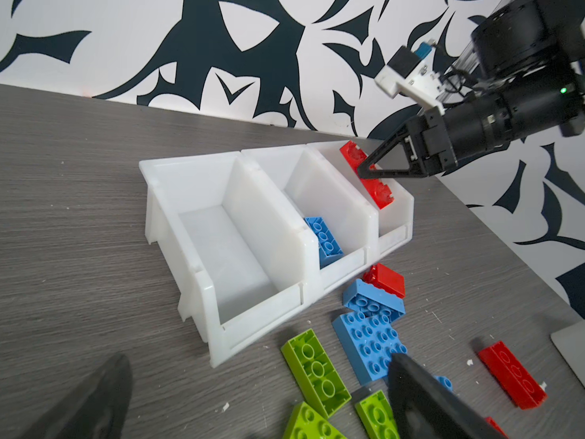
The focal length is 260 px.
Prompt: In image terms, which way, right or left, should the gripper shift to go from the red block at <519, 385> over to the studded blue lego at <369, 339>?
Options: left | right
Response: left

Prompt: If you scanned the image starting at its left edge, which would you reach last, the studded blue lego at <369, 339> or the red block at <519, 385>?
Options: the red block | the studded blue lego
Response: the red block

